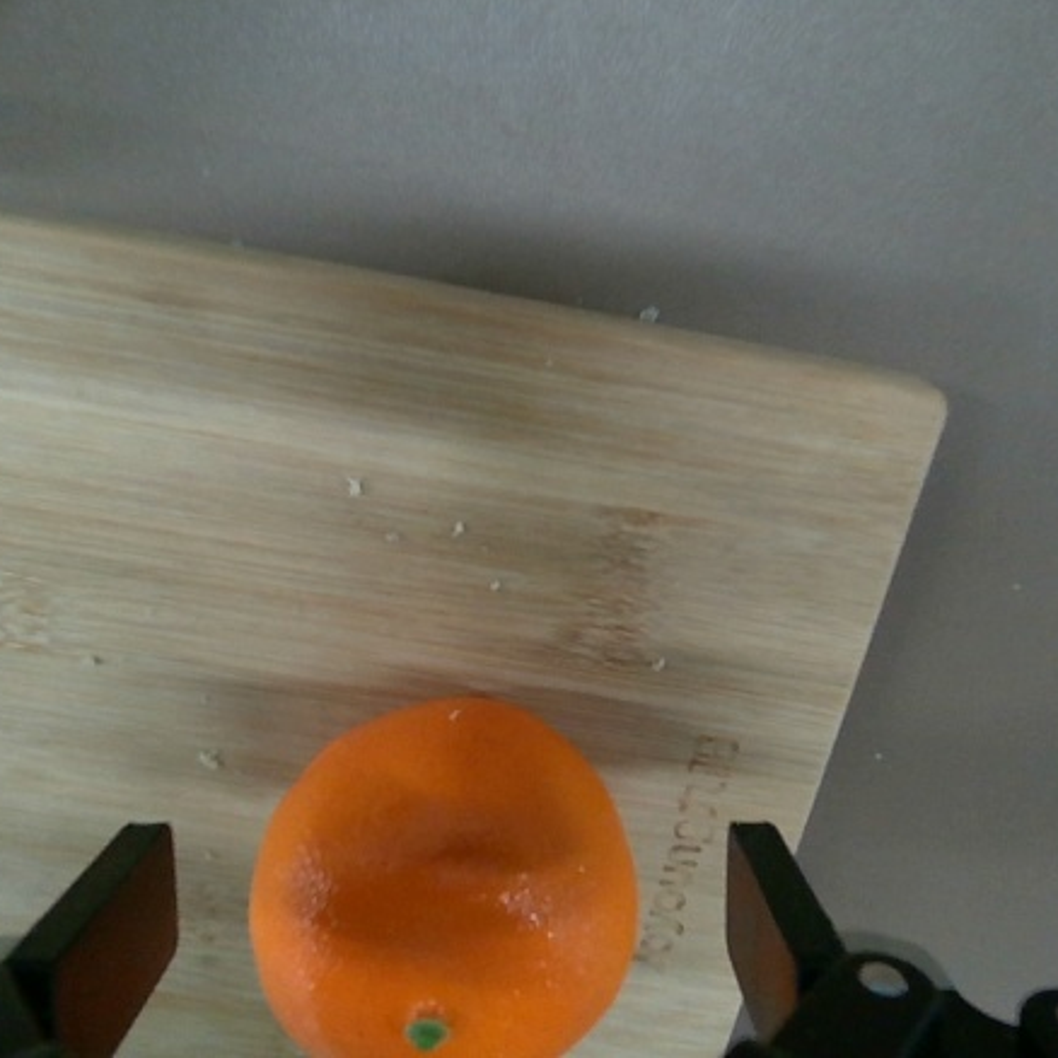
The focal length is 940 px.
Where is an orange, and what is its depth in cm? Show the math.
Position in the image: (443, 907)
Opposite edges: (254, 876), (634, 876)
Size in the image = 634 - 254 = 380 px
True size ≈ 7.2 cm
Depth = focal length × true size / size in the image = 940 × 7.2 / 380 = 17.8 cm
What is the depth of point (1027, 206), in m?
0.184
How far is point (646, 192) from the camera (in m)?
0.184
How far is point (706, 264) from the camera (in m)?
0.188
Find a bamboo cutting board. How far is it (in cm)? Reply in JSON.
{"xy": [136, 513], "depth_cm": 19.3}
